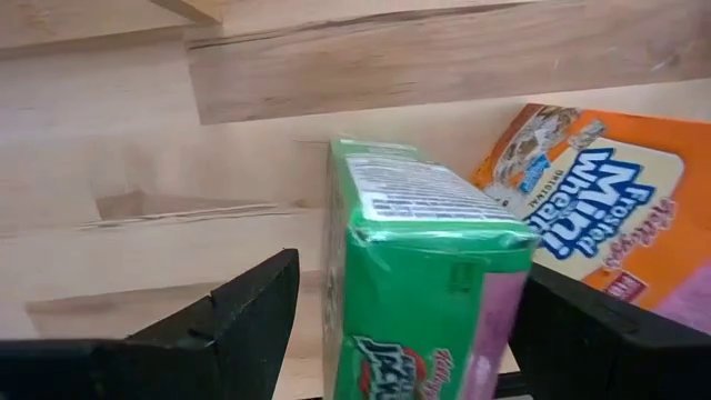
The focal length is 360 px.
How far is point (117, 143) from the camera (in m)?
0.18
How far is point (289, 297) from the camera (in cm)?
9.4
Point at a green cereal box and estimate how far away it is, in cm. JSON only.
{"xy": [428, 253], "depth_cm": 6.9}
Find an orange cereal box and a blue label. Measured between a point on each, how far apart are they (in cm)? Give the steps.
Orange cereal box: at (596, 173), depth ≈ 12.2 cm
Blue label: at (596, 198), depth ≈ 11.8 cm
Offset across the image ≈ 0.9 cm
Depth offset = 12.2 − 11.8 = 0.4 cm
Total distance = √(offset across the image² + depth offset²) = √(0.9² + 0.4²) = 1.0 cm
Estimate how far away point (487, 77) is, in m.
0.18
